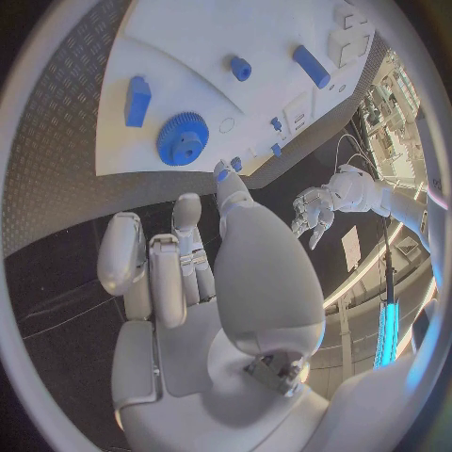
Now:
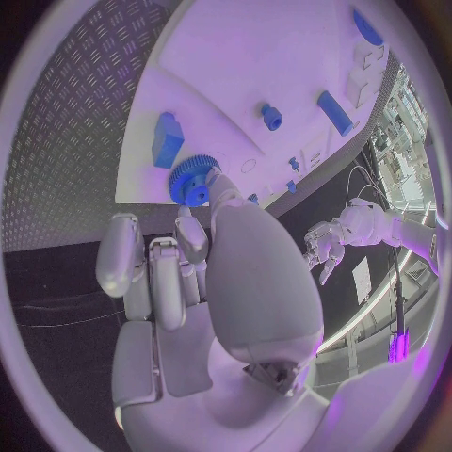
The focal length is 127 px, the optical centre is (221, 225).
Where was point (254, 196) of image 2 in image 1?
[237, 159]
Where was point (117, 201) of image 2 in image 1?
[97, 173]
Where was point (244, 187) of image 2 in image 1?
[226, 150]
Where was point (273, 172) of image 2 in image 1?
[255, 133]
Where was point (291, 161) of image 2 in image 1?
[273, 121]
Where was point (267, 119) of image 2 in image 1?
[235, 69]
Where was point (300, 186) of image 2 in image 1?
[287, 151]
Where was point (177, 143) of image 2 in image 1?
[145, 100]
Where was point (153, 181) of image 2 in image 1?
[130, 148]
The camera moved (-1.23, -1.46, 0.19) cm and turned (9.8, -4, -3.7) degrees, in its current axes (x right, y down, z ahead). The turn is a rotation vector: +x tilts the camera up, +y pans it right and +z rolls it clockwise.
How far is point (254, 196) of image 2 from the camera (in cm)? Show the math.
Same point in image 1: (237, 159)
Lens distortion: too large to triangulate
Depth ≈ 25.4 cm
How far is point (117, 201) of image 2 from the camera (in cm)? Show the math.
Same point in image 1: (97, 173)
Lens distortion: too large to triangulate
Depth ≈ 10.8 cm
